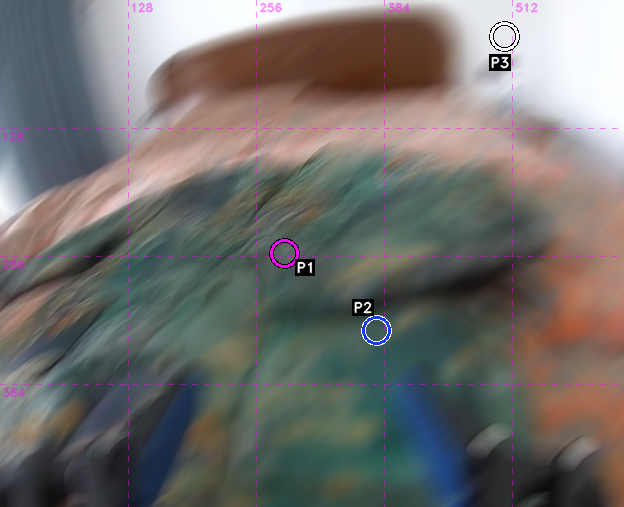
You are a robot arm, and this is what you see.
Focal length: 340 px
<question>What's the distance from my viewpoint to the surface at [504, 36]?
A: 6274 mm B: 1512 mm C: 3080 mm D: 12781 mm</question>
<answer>B</answer>
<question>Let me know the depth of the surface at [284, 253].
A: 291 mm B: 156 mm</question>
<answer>A</answer>
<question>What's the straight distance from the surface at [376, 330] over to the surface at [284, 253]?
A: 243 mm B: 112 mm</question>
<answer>B</answer>
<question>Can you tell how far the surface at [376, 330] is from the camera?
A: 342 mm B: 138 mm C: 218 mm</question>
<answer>C</answer>
